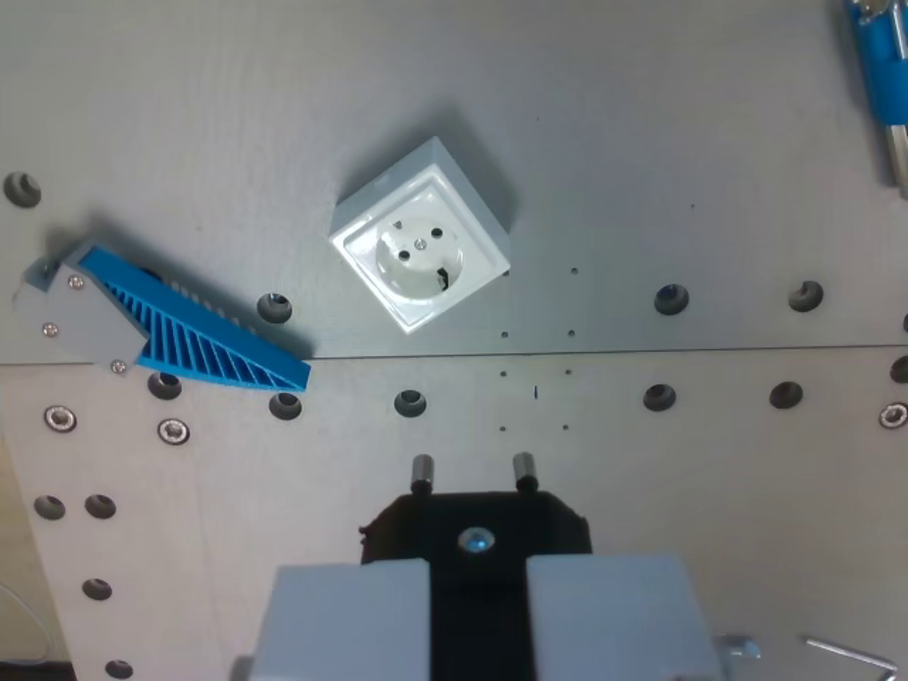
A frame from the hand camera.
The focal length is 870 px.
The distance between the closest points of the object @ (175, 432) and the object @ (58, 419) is 4.5 centimetres.
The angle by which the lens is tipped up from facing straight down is 27 deg.
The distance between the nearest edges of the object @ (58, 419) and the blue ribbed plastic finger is 8.2 centimetres.
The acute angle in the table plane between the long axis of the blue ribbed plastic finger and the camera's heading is 55 deg.
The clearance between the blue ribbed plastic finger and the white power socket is 6.6 centimetres.
